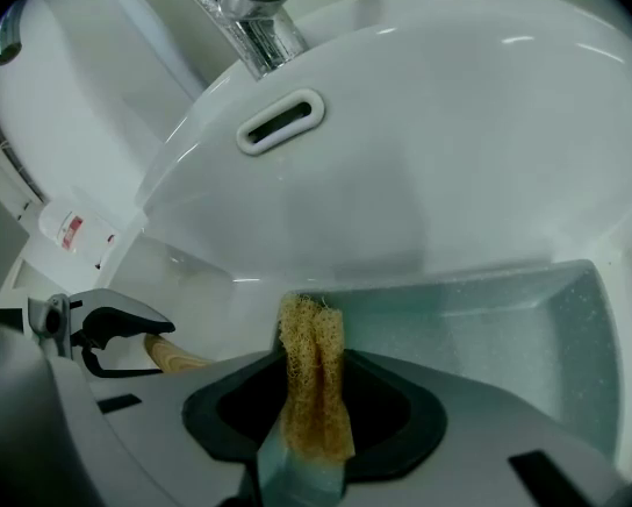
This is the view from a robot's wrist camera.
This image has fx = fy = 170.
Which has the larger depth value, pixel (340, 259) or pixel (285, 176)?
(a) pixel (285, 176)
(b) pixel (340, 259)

b

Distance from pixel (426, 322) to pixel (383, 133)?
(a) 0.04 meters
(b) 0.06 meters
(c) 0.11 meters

c

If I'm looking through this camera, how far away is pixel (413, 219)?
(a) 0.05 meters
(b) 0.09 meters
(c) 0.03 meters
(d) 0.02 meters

b

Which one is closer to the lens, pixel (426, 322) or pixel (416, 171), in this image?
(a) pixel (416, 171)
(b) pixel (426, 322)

a

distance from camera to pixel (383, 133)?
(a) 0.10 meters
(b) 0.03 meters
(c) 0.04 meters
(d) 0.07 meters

d

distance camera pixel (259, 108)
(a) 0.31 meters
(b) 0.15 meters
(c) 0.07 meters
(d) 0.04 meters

c

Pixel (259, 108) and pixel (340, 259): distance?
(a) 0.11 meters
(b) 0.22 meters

a

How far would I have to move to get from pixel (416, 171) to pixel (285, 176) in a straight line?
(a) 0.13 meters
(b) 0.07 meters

b

